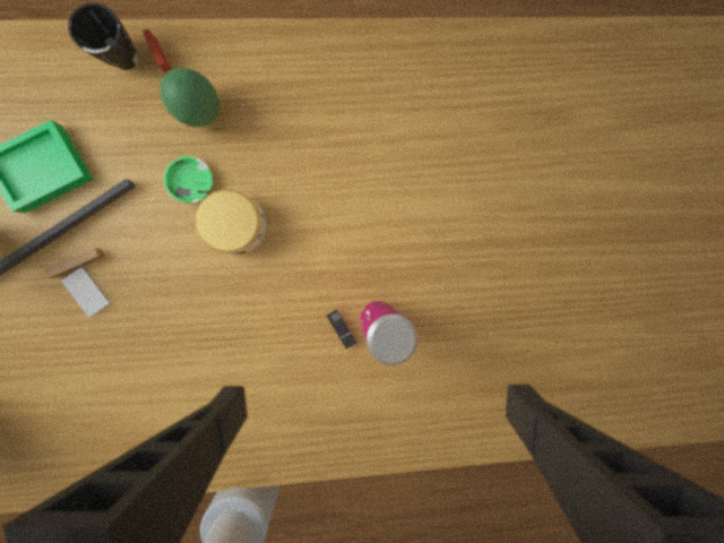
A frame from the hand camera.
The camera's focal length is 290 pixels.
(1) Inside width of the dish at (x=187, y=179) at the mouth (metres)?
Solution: About 0.058 m
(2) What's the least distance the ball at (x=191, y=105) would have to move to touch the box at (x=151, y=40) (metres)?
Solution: About 0.034 m
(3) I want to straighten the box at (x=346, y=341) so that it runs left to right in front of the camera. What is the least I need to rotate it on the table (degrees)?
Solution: About 60°
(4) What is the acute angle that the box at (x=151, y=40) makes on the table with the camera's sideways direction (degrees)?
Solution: About 65°
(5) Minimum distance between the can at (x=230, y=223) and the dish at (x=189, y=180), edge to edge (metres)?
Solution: About 0.011 m
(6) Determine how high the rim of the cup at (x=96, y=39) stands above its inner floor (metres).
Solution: About 0.045 m
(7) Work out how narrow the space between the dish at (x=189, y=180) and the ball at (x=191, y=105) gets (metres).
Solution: About 0.038 m
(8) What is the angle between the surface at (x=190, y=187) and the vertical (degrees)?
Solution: About 90°
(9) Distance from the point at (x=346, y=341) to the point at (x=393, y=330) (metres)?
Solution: About 0.140 m
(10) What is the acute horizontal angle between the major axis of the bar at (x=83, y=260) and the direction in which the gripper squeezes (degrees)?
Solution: About 24°
